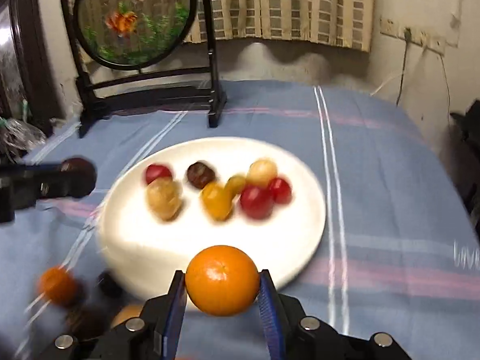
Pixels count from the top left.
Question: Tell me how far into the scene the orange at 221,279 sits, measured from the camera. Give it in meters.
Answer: 0.101

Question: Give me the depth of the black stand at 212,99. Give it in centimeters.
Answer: 45.9

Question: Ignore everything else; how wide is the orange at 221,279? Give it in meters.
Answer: 0.033

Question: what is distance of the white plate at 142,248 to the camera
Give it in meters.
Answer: 0.267

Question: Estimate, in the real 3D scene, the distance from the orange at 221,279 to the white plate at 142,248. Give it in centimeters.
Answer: 18.9

